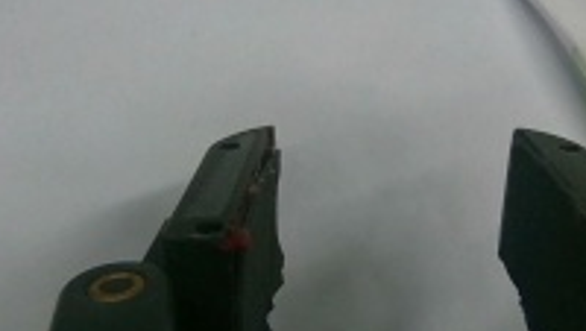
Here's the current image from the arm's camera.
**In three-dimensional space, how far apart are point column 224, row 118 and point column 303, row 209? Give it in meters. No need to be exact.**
0.03

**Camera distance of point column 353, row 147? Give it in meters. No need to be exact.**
0.14

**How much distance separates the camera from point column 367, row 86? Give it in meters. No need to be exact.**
0.15

